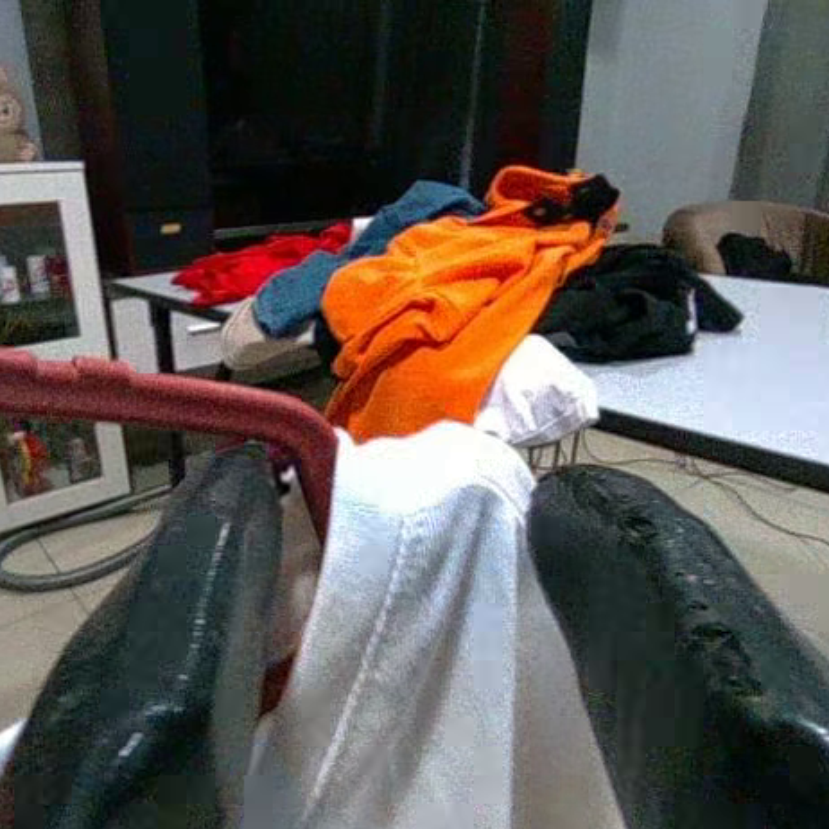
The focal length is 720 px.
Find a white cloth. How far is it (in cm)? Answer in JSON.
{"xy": [541, 399], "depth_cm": 61.1}
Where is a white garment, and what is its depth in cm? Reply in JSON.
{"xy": [388, 749], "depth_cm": 10.1}
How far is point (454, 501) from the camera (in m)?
0.103
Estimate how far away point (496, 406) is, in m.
0.630
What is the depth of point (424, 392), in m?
0.649
